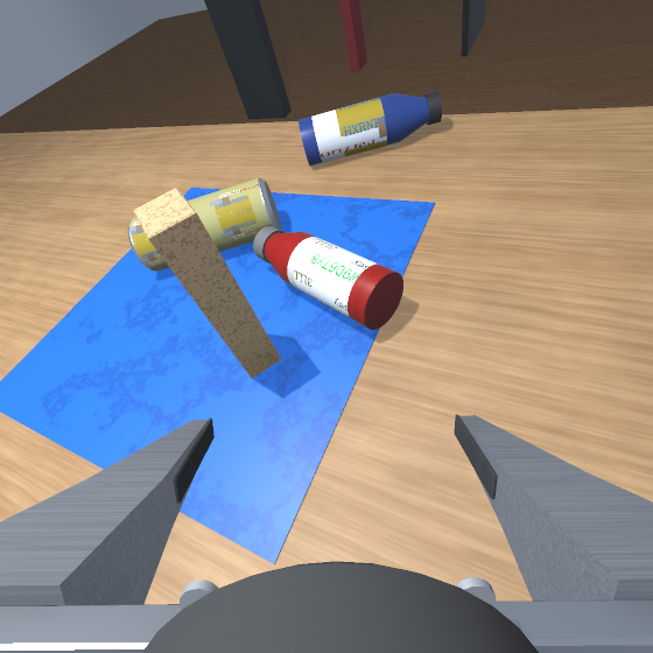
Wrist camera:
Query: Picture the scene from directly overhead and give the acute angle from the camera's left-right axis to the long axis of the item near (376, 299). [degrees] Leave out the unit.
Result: 43
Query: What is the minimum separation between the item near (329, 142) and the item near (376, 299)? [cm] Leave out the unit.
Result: 13.1
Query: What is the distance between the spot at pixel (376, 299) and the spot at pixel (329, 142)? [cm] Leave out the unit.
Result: 24.1
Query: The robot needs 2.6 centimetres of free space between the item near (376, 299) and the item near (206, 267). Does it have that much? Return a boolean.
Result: True
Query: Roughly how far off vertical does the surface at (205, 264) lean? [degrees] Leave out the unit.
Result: 0
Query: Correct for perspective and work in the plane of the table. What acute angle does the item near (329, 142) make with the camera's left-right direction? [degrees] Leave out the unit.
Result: 4
